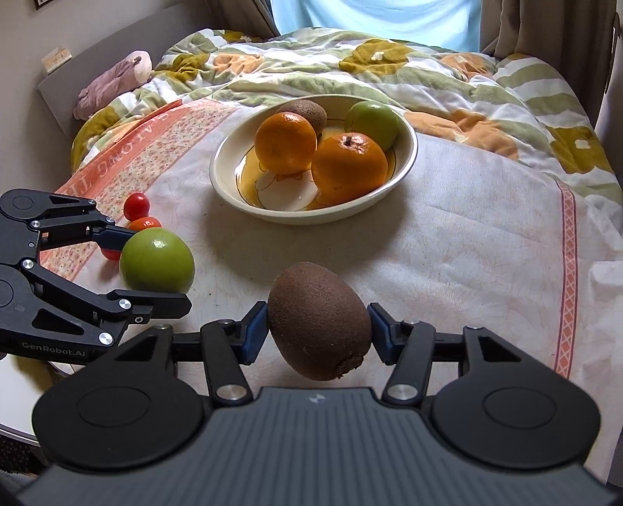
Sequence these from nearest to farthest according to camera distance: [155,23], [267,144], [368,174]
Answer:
1. [368,174]
2. [267,144]
3. [155,23]

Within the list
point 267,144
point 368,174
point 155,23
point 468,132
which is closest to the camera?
point 368,174

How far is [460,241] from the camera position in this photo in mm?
216

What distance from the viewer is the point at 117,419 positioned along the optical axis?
1.56 inches

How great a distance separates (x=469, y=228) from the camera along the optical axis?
0.223 m

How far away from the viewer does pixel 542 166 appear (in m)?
0.485

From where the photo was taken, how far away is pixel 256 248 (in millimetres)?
242

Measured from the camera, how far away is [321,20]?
1.298 meters

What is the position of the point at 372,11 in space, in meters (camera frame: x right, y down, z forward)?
(0.298, -1.180, 1.137)

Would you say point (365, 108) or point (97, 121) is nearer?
point (365, 108)

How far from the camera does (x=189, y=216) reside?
280 mm

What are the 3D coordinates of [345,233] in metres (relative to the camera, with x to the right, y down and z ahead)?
(0.025, -0.005, 0.238)

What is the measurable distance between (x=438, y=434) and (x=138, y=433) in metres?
0.057

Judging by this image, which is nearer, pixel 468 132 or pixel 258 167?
pixel 258 167

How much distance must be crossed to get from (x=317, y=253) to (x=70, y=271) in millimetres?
310

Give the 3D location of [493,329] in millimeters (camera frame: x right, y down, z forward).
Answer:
(125, 63, 169)

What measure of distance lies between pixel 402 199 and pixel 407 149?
0.153ft

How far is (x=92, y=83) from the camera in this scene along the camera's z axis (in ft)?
2.832

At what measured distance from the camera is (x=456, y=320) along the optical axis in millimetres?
178

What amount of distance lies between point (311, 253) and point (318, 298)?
111 millimetres

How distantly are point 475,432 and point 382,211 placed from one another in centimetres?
21.7

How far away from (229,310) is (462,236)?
19.5 centimetres

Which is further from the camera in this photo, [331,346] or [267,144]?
[267,144]
